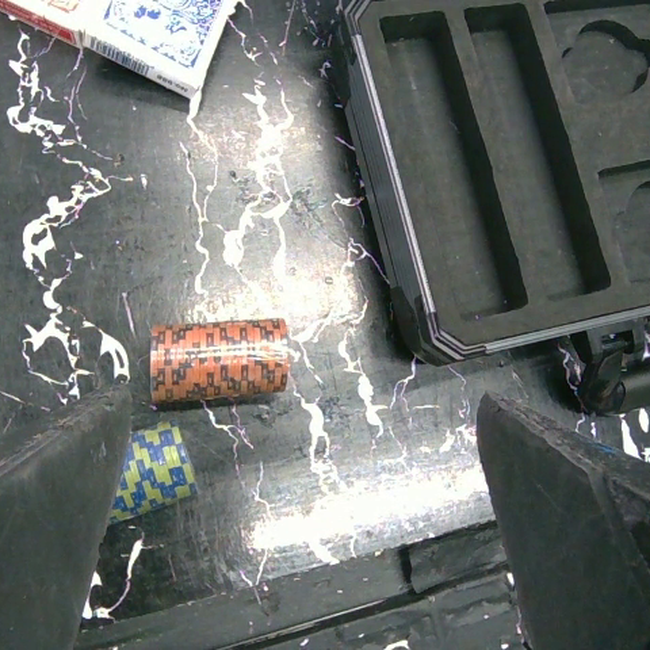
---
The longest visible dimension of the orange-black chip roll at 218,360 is 7 centimetres.
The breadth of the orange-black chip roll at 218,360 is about 4 centimetres.
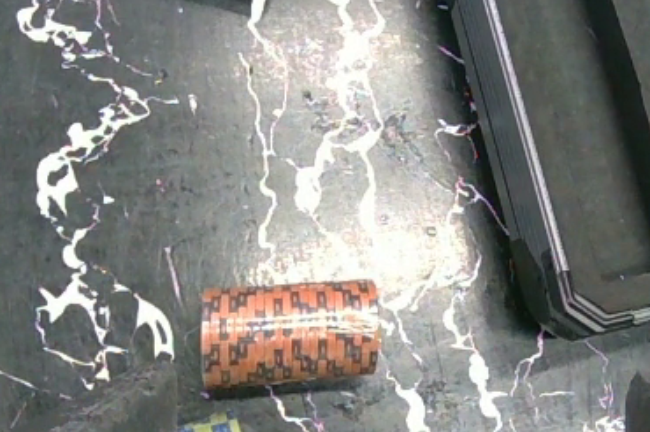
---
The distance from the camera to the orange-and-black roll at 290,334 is 29 centimetres.
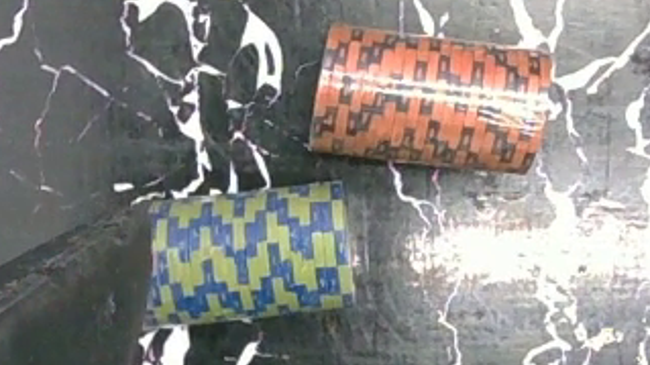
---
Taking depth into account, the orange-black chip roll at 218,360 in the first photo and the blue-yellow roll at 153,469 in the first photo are 6 centimetres apart.
